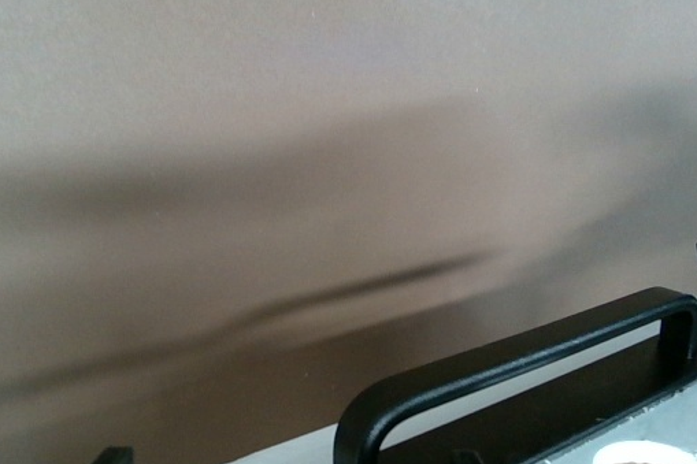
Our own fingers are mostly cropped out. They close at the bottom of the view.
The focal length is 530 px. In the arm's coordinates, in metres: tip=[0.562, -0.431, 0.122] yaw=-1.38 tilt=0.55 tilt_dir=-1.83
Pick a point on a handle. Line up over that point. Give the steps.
Handle: at (412, 392)
Spot straight below the gripper: (291, 461)
Offset right in the picture ~ 0.027 m
Offset up in the picture ~ 0.029 m
Picture right, in the arm's axes = (cos(yaw), sin(yaw)) = (cos(-1.38), sin(-1.38)) = (0.190, -0.982)
Picture up, in the arm's axes = (-sin(yaw), cos(yaw)) = (0.982, 0.190)
Move = offset right * picture right + offset up * picture up = 0.027 * (0.190, -0.982) + 0.029 * (0.982, 0.190) = (0.034, -0.021) m
Goal = tip + move = (0.562, -0.431) + (0.034, -0.021) = (0.596, -0.452) m
Length of the move = sqrt(0.034**2 + (-0.021)**2) = 0.040 m
Lined up already (within 0.02 m)? 0.040 >= 0.02, so no
